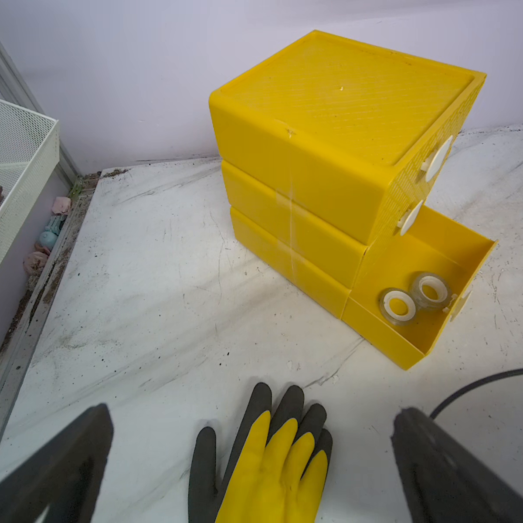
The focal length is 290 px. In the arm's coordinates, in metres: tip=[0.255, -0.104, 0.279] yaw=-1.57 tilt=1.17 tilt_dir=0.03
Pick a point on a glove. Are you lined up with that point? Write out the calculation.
Glove: pixel (269, 489)
Going straight down, the gripper lands at: (272, 486)
Gap right in the picture: about -0.002 m
Gap up in the picture: about -0.002 m
Picture right, in the arm's axes = (cos(yaw), sin(yaw)) = (cos(-1.57), sin(-1.57)) = (0.001, -1.000)
Picture up, in the arm's axes = (-sin(yaw), cos(yaw)) = (1.000, 0.001)
Move = gap right * picture right + gap up * picture up = -0.002 * (0.001, -1.000) + (-0.002) * (1.000, 0.001) = (-0.002, 0.002) m
Target = tip + move = (0.255, -0.104) + (-0.002, 0.002) = (0.253, -0.102) m
Length of the move = sqrt((-0.002)^2 + 0.002^2) = 0.003 m
Lined up (within 0.02 m)? 0.003 < 0.02, so yes
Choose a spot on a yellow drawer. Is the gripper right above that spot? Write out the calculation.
Yellow drawer: pixel (334, 122)
Going straight down, the gripper lands at: (272, 486)
Gap right in the picture: about 0.068 m
Gap up in the picture: about 0.230 m
Picture right, in the arm's axes = (cos(yaw), sin(yaw)) = (cos(-1.57), sin(-1.57)) = (0.001, -1.000)
Picture up, in the arm's axes = (-sin(yaw), cos(yaw)) = (1.000, 0.001)
Move = gap right * picture right + gap up * picture up = 0.068 * (0.001, -1.000) + 0.230 * (1.000, 0.001) = (0.230, -0.068) m
Target = tip + move = (0.255, -0.104) + (0.230, -0.068) = (0.485, -0.172) m
Length of the move = sqrt(0.230^2 + (-0.068)^2) = 0.240 m
Lined up (within 0.02 m)? 0.240 >= 0.02, so no
